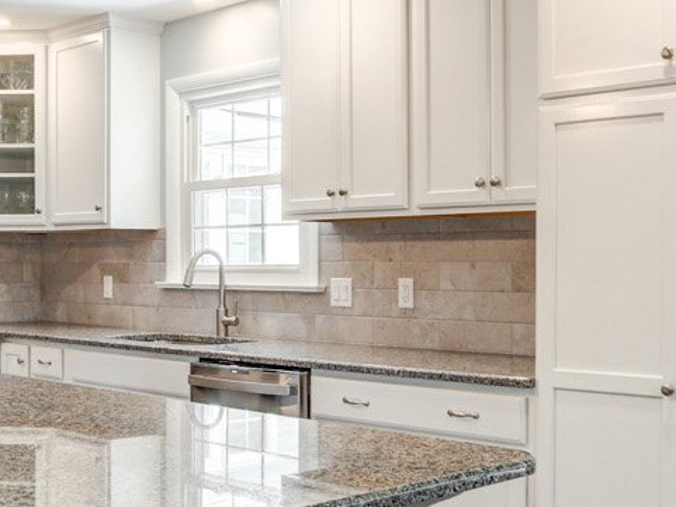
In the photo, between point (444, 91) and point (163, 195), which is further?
point (163, 195)

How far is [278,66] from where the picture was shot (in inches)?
180

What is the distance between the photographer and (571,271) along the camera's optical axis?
3083mm

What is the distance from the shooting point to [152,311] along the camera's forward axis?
521cm

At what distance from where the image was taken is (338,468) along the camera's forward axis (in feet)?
5.72

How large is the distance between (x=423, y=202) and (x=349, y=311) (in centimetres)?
74

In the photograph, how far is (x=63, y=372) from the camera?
4.73 metres

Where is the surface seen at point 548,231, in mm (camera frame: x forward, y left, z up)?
(3137, -582, 60)

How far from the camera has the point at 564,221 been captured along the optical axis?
3103 mm

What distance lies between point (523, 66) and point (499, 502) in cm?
134

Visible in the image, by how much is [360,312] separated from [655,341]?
158 cm

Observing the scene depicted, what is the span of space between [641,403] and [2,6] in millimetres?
3314

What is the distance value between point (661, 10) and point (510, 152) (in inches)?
29.7

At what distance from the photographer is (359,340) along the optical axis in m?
4.31

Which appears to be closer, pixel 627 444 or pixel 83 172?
pixel 627 444

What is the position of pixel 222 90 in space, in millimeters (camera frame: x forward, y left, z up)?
(4918, 520, 721)

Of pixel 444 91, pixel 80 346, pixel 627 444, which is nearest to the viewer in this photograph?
pixel 627 444

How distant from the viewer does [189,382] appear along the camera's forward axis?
13.2 feet

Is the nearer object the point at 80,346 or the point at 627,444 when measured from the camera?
the point at 627,444

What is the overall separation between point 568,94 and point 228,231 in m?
2.18

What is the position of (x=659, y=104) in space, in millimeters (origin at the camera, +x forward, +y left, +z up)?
(2907, -815, 377)

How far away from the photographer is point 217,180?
497 cm

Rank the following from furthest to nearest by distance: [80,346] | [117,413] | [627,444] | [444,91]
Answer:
[80,346], [444,91], [627,444], [117,413]
